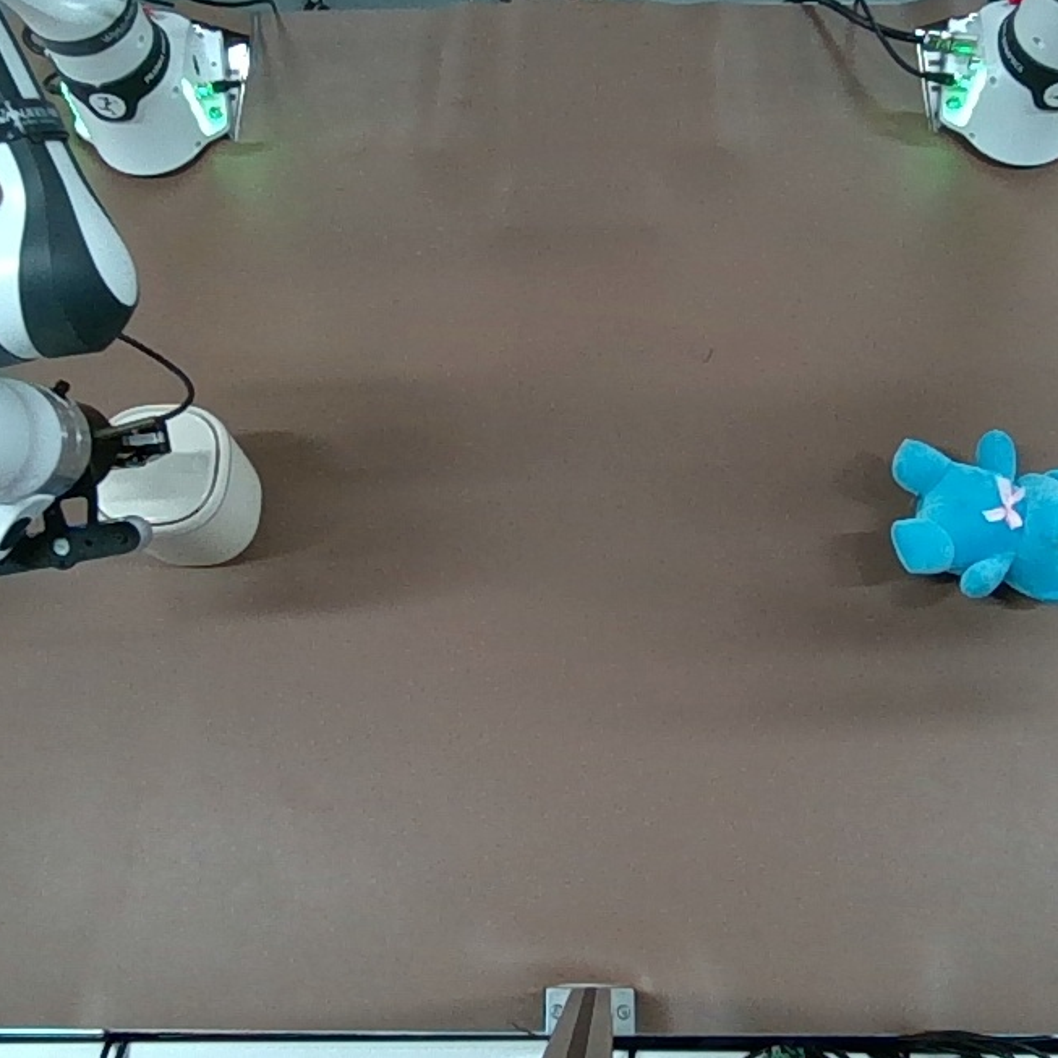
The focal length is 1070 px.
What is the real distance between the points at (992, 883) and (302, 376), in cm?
88.0
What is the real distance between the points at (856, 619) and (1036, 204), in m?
0.560
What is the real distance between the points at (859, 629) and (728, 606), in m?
0.133
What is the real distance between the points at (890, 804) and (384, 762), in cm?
49.1
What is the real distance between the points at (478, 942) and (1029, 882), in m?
0.515
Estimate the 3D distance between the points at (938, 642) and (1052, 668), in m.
0.113
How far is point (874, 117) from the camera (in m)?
1.313
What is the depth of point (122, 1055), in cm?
96.5
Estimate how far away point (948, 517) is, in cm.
103.5
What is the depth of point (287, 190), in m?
1.285
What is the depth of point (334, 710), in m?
1.066
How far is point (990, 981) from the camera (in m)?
0.966
